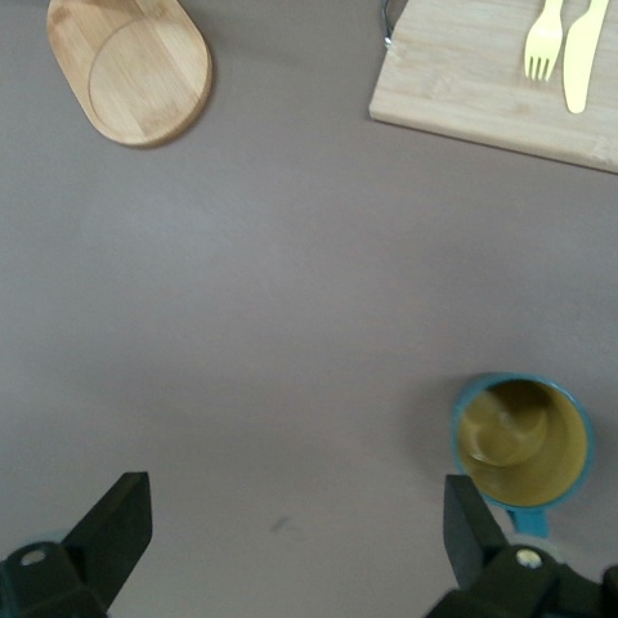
Q1. left/right distance from the fingertips to the cup
(a) 15.7 centimetres to the right
(b) 15.7 centimetres to the left
A1. a

Q2. Along the gripper's pointing direction, how far is the fingertip plane from the cup?
(a) 21.3 centimetres
(b) 43.4 centimetres
A2. a

